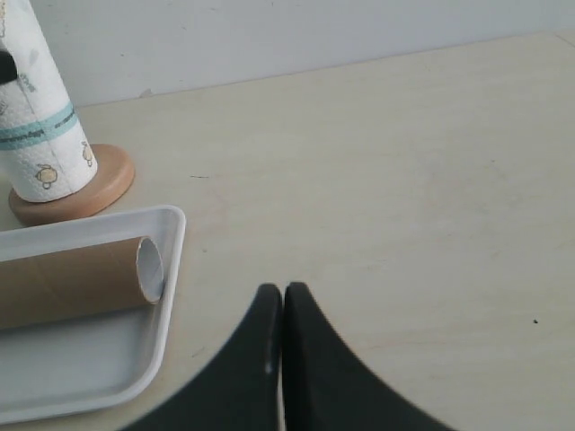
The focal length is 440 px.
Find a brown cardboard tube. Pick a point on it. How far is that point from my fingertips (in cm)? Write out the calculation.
Where the fingertips would meet: pixel (284, 315), depth ≈ 12.0 cm
Brown cardboard tube: pixel (72, 283), depth ≈ 30.7 cm
Forward = object depth - fingertip depth = 30.7 - 12.0 = 18.7 cm
Right of the fingertips ≈ -14.7 cm
Down from the fingertips ≈ 2.7 cm
Distance = √(forward² + right² + down²) = √(18.7² + (-14.7)² + 2.7²) = 23.9 cm
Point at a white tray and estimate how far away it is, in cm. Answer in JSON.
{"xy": [81, 360], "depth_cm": 31.5}
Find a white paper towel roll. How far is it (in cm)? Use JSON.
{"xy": [35, 116], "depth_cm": 38.7}
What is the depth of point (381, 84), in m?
0.58
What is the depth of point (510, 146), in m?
0.43
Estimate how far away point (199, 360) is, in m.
0.30
